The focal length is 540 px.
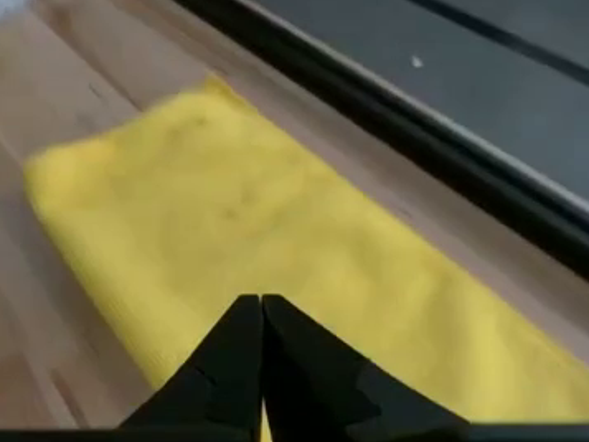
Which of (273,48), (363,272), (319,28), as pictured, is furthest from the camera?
(319,28)

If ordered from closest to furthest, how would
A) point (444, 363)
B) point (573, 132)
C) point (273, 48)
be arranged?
point (444, 363) → point (273, 48) → point (573, 132)

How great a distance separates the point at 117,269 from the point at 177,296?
3.8 cm

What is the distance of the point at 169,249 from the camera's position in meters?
0.292

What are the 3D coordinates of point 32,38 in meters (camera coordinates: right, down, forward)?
(-0.214, -0.150, 0.413)

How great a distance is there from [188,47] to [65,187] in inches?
6.12

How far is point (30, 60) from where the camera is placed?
0.395 meters

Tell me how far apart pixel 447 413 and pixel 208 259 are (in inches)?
9.15

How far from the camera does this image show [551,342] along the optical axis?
266mm

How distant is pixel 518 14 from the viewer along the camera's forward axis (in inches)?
77.67

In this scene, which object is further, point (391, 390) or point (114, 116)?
point (114, 116)

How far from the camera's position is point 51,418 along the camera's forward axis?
234mm

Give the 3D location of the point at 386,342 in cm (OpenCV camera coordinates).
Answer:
(4.2, 5.7, 26.3)

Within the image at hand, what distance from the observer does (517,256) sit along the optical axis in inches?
11.57

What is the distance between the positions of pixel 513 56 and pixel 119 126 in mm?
1745

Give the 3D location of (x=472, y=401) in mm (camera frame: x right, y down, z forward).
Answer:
(76, 79, 247)

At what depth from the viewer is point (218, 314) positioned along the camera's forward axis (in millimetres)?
269

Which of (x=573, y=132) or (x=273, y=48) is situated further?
(x=573, y=132)

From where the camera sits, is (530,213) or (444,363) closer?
(444,363)

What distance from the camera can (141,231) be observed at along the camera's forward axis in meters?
0.298

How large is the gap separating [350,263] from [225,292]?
6.7 cm

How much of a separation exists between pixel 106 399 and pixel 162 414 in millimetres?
204

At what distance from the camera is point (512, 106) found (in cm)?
169.0
